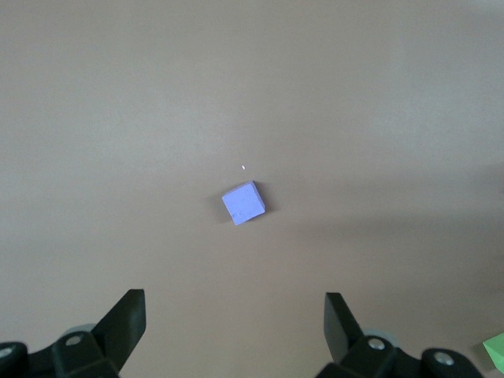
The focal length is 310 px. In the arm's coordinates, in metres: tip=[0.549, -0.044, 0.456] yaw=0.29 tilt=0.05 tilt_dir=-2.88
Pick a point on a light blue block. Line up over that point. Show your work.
Light blue block: at (244, 202)
Going straight down, the gripper lands at: (259, 206)
Offset right in the image: about -0.028 m
Offset up in the image: about 0.008 m
Image right, in the arm's axes = (cos(yaw), sin(yaw)) = (cos(0.29), sin(0.29)) = (0.958, 0.286)
Image up, in the arm's axes = (-sin(yaw), cos(yaw)) = (-0.286, 0.958)
Move = offset right * image right + offset up * image up = -0.028 * (0.958, 0.286) + 0.008 * (-0.286, 0.958) = (-0.029, 0.000) m
New position = tip + move = (0.549, -0.044) + (-0.029, 0.000) = (0.520, -0.044) m
Length of the move = sqrt((-0.029)^2 + 0.000^2) = 0.029 m
Already lined up (within 0.02 m)? 0.029 >= 0.02, so no
